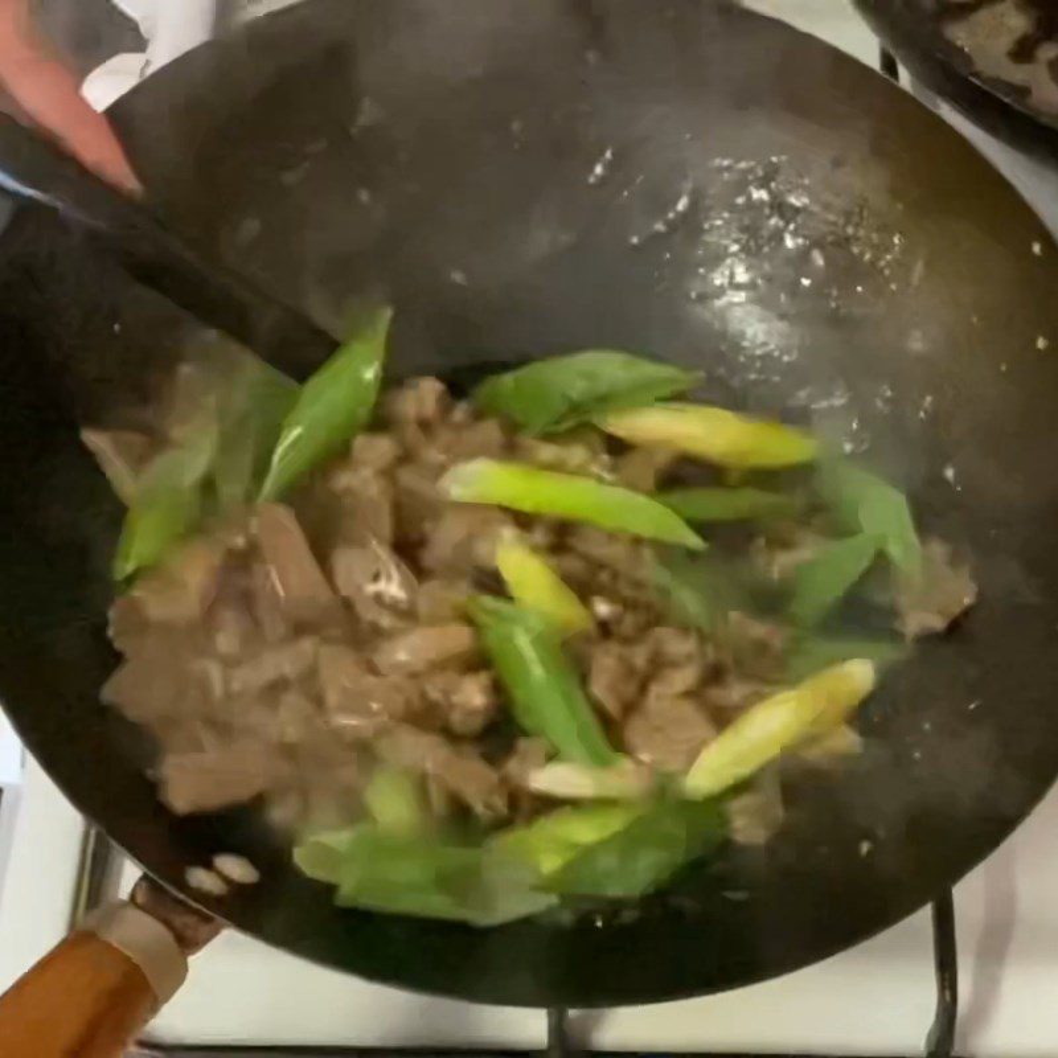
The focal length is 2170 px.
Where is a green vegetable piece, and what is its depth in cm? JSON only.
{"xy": [566, 499], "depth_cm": 58.6}
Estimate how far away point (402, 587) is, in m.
0.569
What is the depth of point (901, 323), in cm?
60.8
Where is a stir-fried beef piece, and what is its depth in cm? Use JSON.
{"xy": [935, 593], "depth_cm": 57.3}
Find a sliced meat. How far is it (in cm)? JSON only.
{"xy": [447, 769], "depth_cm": 54.5}
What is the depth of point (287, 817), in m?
0.539
